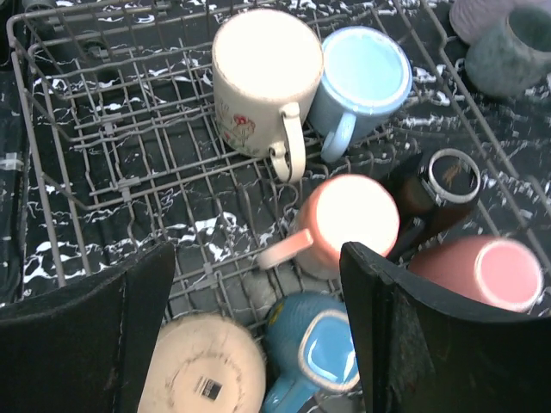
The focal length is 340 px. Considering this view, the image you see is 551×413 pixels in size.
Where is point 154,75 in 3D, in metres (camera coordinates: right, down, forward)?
(-0.152, -0.168, 0.419)

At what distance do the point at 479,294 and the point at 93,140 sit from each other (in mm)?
414

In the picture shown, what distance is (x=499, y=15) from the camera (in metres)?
0.45

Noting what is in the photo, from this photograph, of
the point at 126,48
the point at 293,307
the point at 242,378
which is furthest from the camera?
the point at 126,48

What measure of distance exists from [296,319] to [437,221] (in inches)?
6.05

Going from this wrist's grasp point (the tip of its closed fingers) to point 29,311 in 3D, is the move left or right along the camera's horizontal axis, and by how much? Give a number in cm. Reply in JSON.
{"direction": "left", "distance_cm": 4.5}

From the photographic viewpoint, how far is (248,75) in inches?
11.37

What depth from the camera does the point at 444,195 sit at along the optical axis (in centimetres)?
28.1

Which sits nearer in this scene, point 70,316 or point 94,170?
point 70,316

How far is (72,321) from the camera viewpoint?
7.2 centimetres

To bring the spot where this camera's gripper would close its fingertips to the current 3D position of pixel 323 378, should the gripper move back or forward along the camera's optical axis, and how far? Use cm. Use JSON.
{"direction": "forward", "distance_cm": 8.3}

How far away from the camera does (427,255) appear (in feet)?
1.12

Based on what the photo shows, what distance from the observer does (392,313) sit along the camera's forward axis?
0.09m

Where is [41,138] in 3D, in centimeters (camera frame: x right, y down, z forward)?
(-26.4, -8.1, 37.7)

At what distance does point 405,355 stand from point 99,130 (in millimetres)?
399

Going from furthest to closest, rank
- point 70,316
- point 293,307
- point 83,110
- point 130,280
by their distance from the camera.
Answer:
point 83,110
point 293,307
point 130,280
point 70,316

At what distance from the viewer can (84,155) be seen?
0.37 meters

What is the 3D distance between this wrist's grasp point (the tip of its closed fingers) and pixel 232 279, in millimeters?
214

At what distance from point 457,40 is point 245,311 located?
0.50 m

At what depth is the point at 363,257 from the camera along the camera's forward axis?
0.12 metres

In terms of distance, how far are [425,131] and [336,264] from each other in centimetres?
26.1

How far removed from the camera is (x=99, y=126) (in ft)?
1.26

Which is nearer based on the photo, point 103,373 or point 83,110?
point 103,373

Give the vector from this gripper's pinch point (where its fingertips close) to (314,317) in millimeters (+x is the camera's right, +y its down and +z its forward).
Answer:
(36, 62, 97)

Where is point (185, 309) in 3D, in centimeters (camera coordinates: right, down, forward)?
(-9.1, 10.0, 33.7)

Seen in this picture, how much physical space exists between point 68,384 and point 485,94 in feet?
1.80
